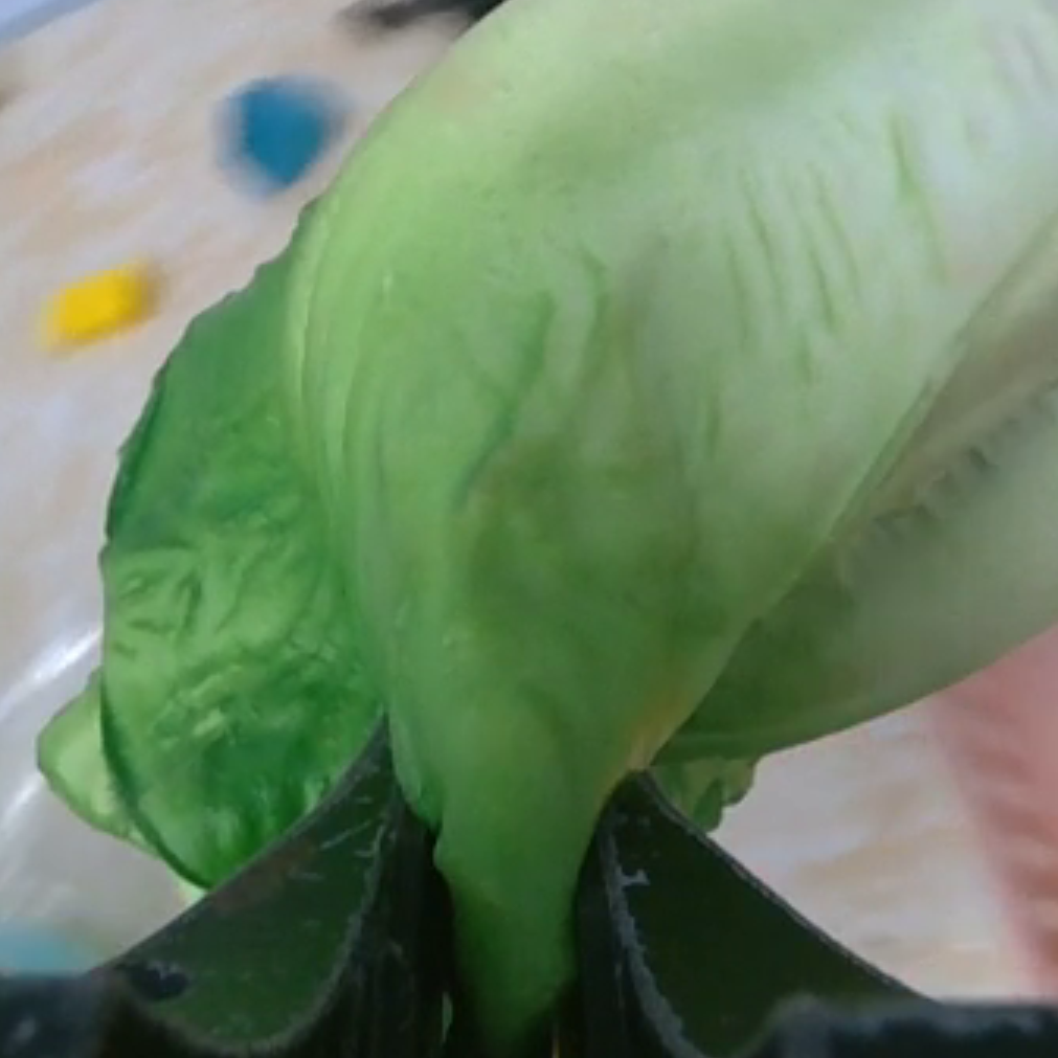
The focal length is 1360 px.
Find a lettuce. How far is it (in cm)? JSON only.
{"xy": [786, 328], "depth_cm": 11.8}
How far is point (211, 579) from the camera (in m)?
0.147
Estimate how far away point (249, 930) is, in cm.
8.1
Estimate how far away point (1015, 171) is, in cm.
12.0
